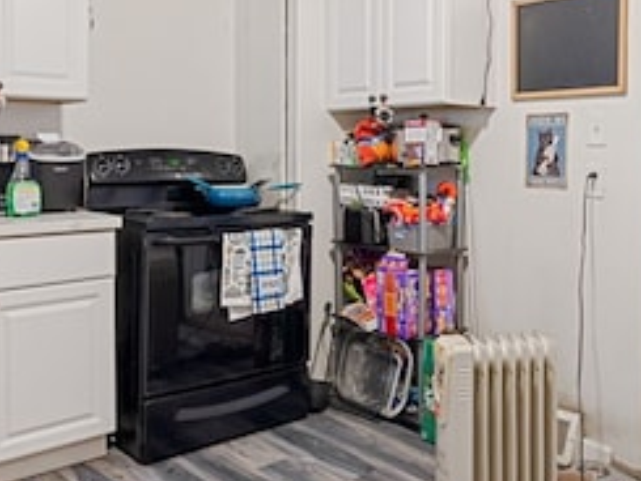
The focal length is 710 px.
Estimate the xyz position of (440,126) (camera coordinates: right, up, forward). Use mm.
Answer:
(555, 529, 3136)

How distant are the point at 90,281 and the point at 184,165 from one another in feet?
2.62

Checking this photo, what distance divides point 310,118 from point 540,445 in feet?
6.16

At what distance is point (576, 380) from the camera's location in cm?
287

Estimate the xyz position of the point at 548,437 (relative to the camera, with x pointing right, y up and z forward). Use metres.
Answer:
(0.71, -0.60, 2.23)

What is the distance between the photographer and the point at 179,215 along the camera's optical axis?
3.04 m

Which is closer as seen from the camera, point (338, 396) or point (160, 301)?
point (160, 301)

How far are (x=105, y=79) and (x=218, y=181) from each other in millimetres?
715

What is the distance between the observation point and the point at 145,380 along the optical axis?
286cm

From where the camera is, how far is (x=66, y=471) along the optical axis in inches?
112

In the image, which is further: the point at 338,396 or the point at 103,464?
the point at 338,396

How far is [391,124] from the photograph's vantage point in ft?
10.7

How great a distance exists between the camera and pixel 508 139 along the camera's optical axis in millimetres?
3048

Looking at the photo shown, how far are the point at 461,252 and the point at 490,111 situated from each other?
660 millimetres

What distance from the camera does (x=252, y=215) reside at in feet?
10.3

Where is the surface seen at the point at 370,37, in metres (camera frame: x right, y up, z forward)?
(0.24, 0.95, 3.18)

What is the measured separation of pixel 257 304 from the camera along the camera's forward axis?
10.1 ft

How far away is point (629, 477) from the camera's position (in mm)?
2655

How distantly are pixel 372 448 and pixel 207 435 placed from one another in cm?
67

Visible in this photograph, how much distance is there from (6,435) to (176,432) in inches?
23.4
